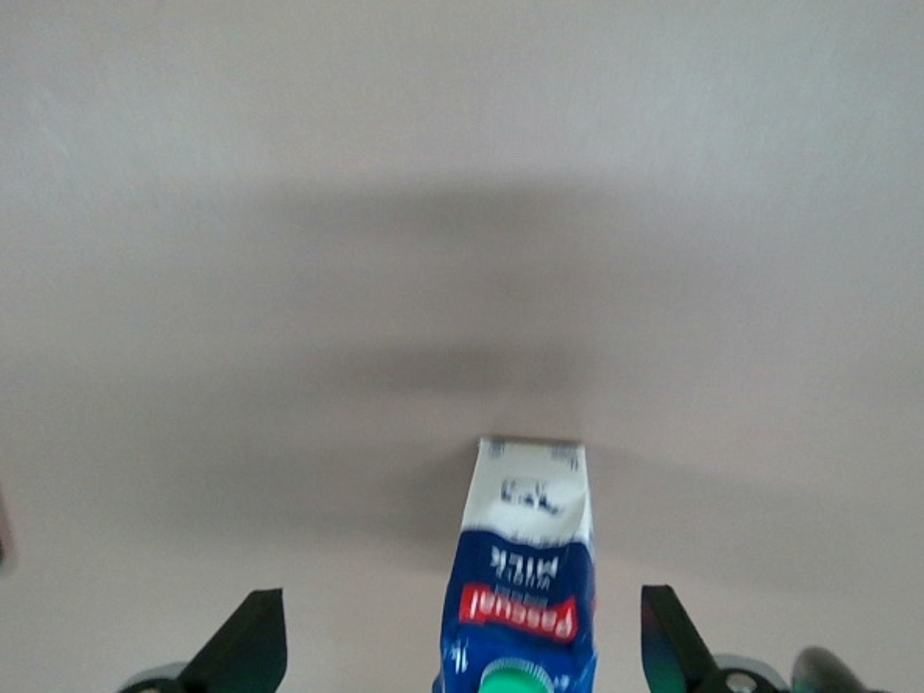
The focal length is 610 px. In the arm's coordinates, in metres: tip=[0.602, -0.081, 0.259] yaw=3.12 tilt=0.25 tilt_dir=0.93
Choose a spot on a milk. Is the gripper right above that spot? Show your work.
Milk: at (522, 617)
Going straight down, the gripper lands at: (540, 345)
Gap right in the picture ~ 0.007 m (measured in the arm's xy plane; from this camera angle, the point appears left of the landing spot)
Gap up in the picture ~ -0.083 m
Picture right, in the arm's axes = (cos(yaw), sin(yaw)) = (cos(3.12), sin(3.12)) = (-1.000, 0.022)
Picture up, in the arm's axes = (-sin(yaw), cos(yaw)) = (-0.022, -1.000)
Move = gap right * picture right + gap up * picture up = 0.007 * (-1.000, 0.022) + (-0.083) * (-0.022, -1.000) = (-0.005, 0.083) m
New position = tip + move = (0.602, -0.081) + (-0.005, 0.083) = (0.597, 0.002) m
Length of the move = sqrt((-0.005)**2 + 0.083**2) = 0.083 m
Lined up (within 0.02 m)? 0.083 >= 0.02, so no
